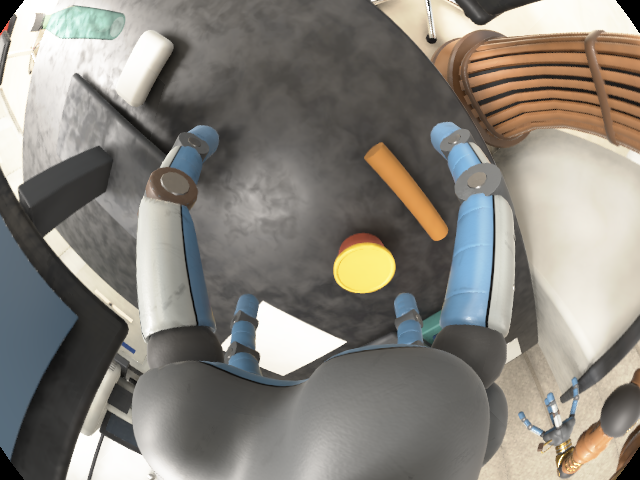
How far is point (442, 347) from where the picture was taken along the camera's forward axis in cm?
4.9

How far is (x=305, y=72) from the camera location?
0.261 m

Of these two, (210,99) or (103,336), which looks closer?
(103,336)

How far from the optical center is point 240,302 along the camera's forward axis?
204 mm

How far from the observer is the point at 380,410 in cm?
2.3

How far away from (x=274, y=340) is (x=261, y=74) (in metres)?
0.620

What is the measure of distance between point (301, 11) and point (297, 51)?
6.8 cm

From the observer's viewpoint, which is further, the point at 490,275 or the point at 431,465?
the point at 490,275

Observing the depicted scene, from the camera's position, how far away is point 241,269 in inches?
18.04

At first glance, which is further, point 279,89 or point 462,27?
point 462,27

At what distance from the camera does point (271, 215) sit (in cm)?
38.7

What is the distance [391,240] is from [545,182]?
3.187 feet

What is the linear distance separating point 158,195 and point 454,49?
1.135 m

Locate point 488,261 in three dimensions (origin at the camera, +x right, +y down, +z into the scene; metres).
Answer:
(0.048, 0.006, 0.053)

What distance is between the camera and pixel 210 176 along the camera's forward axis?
0.350m

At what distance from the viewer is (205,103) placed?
0.282 metres

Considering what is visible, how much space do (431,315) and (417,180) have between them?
0.366 meters

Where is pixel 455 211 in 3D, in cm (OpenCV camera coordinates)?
(24.6, -5.2, 36.5)

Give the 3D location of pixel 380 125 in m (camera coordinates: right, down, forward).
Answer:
(0.088, -0.167, 0.298)

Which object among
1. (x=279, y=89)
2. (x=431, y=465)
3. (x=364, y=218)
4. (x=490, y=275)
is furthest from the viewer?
(x=364, y=218)

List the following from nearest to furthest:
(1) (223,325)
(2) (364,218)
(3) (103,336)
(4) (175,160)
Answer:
(4) (175,160) < (3) (103,336) < (2) (364,218) < (1) (223,325)

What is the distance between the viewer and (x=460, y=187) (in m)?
0.077

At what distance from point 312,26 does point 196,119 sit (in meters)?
0.226
